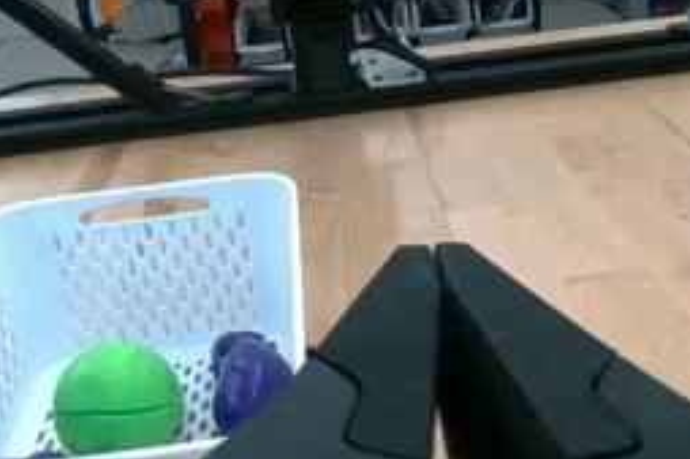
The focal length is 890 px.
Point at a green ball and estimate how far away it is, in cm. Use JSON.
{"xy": [118, 392], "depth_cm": 32.7}
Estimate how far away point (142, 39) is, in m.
2.567
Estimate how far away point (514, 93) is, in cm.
70.9
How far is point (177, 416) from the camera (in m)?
0.335
